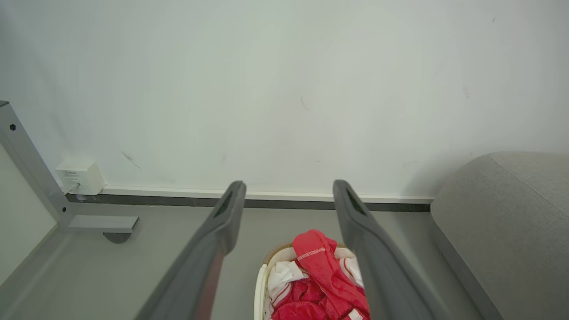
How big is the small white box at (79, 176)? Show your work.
True size ≈ 10.1 cm
Edge pixels: (79, 160), (81, 195)
Apparent size = √((81 - 79)² + (195 - 160)²) = 35 px
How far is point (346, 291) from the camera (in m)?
0.40
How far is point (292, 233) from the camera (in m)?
0.67
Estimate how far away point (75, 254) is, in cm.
54.3
